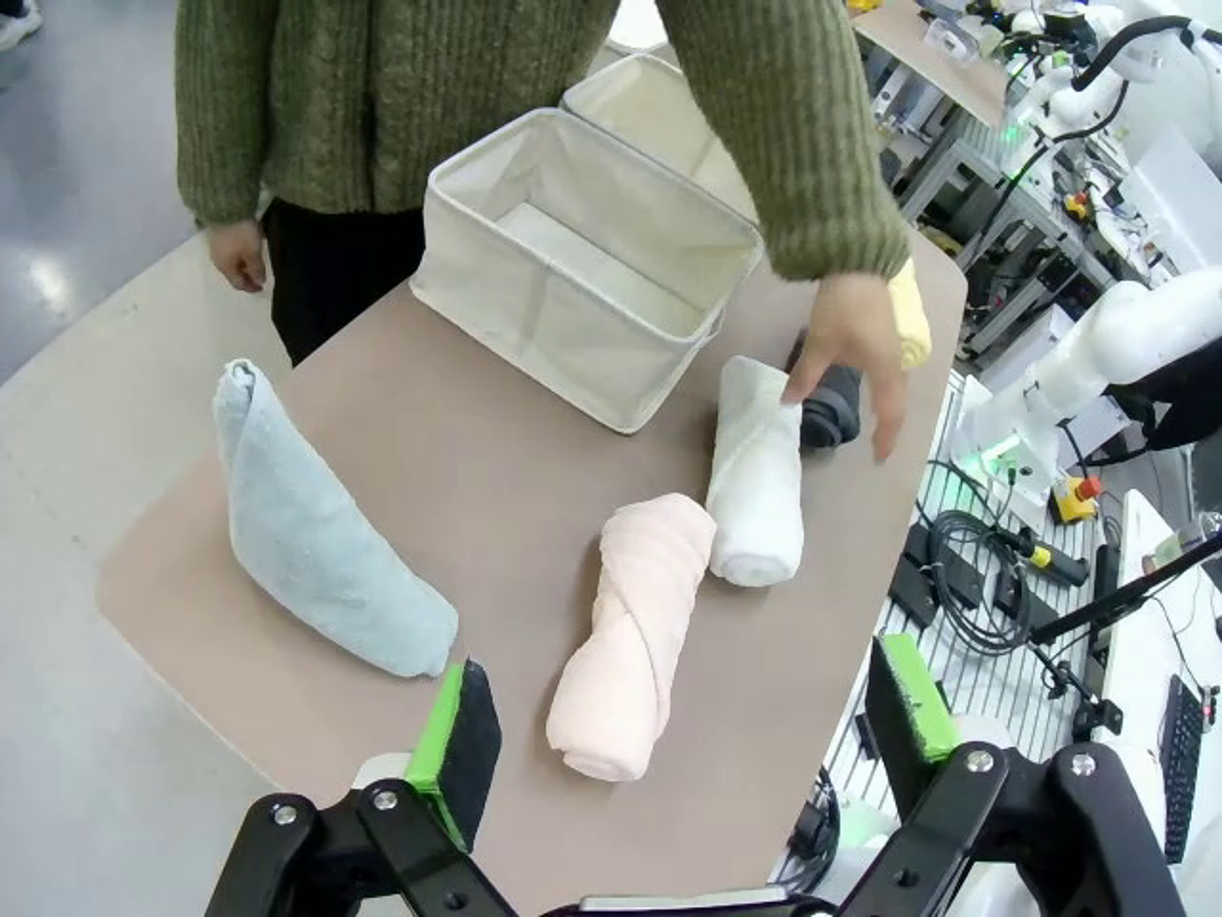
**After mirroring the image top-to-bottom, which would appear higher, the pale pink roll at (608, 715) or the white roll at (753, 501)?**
The pale pink roll

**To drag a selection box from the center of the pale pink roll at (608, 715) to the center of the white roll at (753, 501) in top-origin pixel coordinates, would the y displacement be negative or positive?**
Negative

